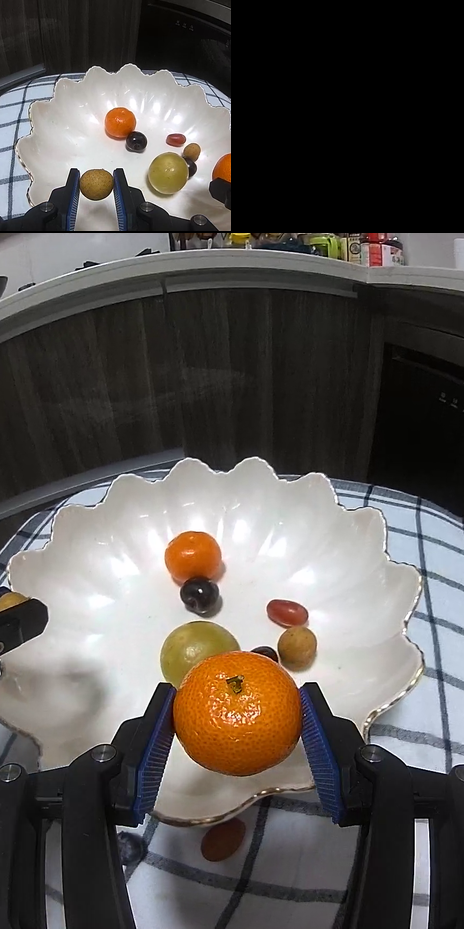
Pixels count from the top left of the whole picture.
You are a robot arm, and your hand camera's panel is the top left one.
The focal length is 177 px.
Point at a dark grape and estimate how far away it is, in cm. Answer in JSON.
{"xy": [136, 142], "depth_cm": 22.5}
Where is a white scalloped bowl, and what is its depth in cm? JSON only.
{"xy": [69, 140], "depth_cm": 23.9}
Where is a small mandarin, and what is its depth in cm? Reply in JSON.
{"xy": [120, 122], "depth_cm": 23.5}
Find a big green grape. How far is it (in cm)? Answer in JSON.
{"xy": [168, 172], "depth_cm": 16.8}
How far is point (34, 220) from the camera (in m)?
0.06
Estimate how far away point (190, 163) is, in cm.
19.8
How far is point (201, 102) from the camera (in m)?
0.24
